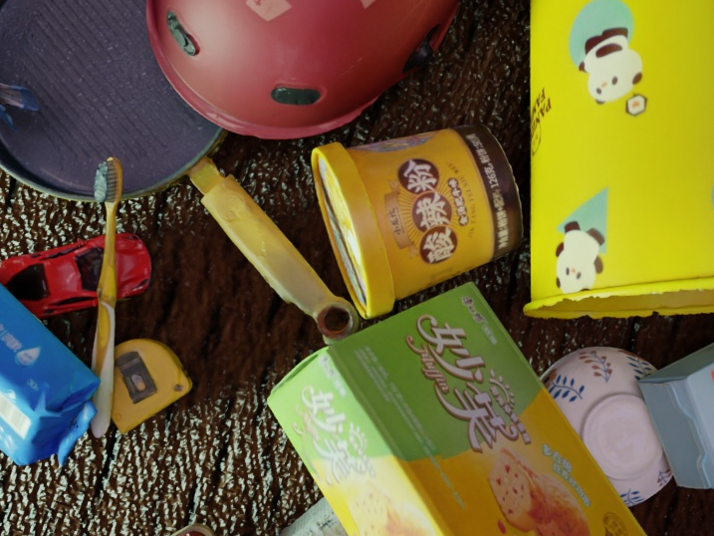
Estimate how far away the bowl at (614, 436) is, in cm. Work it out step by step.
Edges: (572, 351), (664, 486)
Real span ~ 11.3 cm
Span in the image = sqrt((664 - 572)**2 + (486 - 351)**2) = 163 px
Focal length ~ 910 px
Distance = focal length * real span / span in the image = 910 * 11.3 / 163 = 63.1 cm
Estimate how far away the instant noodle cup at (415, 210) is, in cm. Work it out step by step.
Edges: (329, 238), (514, 177)
Real span ~ 13.2 cm
Span in the image = sqrt((514 - 329)**2 + (238 - 177)**2) = 195 px
Distance = focal length * real span / span in the image = 910 * 13.2 / 195 = 61.6 cm
